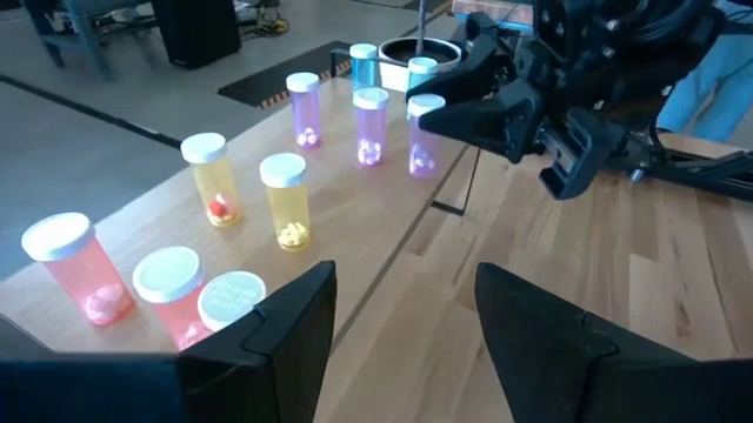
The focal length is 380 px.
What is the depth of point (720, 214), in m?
0.530
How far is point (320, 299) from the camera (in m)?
0.082
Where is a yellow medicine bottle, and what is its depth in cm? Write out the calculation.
Position in the image: (284, 166)
Opposite edges: (269, 204), (307, 201)
Apparent size = √((307 - 269)² + (204 - 201)²) = 38 px
Physical size ≈ 2.2 cm
Distance = focal length × physical size / apparent size = 380 × 2.2 / 38 = 22.0 cm
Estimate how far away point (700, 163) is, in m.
0.566
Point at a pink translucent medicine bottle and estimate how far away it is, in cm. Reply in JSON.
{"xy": [59, 241], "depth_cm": 17.1}
